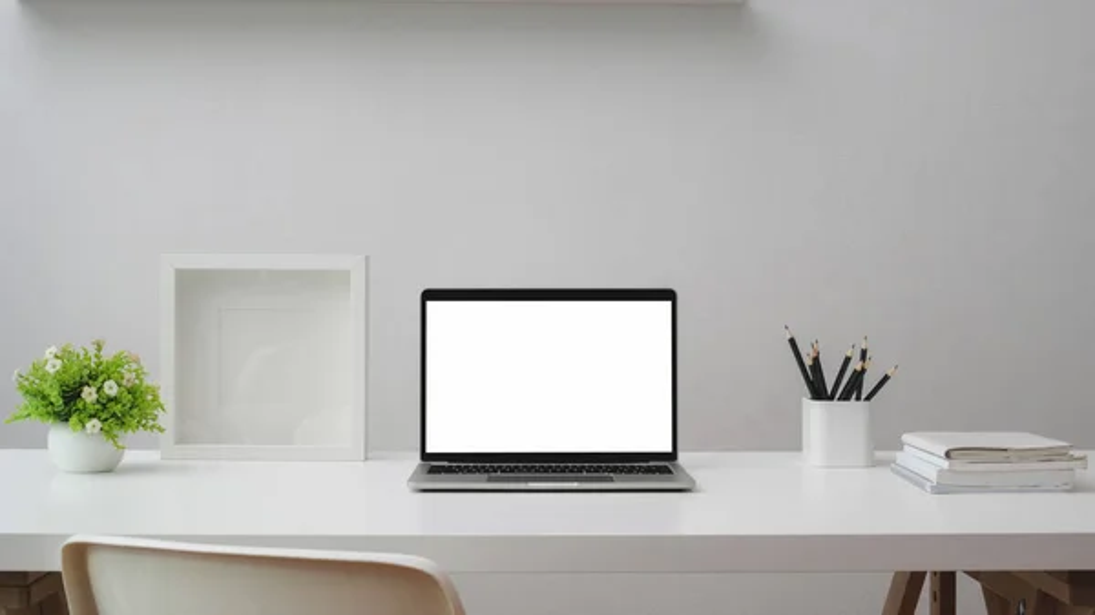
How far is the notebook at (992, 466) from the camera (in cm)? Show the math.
Edge pixels: (896, 457), (1087, 464)
Physical span parallel to the image plane ~ 26.7 cm
Span in the image = sqrt((1087 - 896)**2 + (464 - 457)**2) = 191 px
Focal length ~ 1090 px
Depth = focal length * physical span / span in the image = 1090 * 26.7 / 191 = 152.4 cm
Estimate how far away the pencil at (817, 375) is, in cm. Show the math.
Edge pixels: (813, 346), (823, 399)
Physical span parallel to the image plane ~ 8.6 cm
Span in the image = sqrt((823 - 813)**2 + (399 - 346)**2) = 54 px
Depth = focal length * physical span / span in the image = 1090 * 8.6 / 54 = 173.6 cm
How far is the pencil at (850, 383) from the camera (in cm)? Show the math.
Edge pixels: (864, 363), (842, 400)
Physical span parallel to the image plane ~ 6.8 cm
Span in the image = sqrt((864 - 842)**2 + (400 - 363)**2) = 43 px
Depth = focal length * physical span / span in the image = 1090 * 6.8 / 43 = 172.4 cm
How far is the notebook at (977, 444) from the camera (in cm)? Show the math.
Edge pixels: (904, 445), (1072, 445)
Physical span parallel to the image plane ~ 23.6 cm
Span in the image = 1072 - 904 = 168 px
Depth = focal length * physical span / span in the image = 1090 * 23.6 / 168 = 153.1 cm
